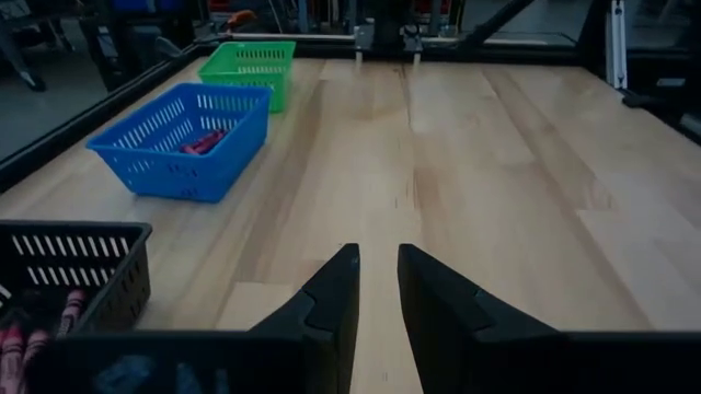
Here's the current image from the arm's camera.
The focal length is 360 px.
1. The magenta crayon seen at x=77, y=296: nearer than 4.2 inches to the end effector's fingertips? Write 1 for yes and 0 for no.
0
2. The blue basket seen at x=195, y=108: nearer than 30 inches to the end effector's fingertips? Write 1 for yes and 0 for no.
1
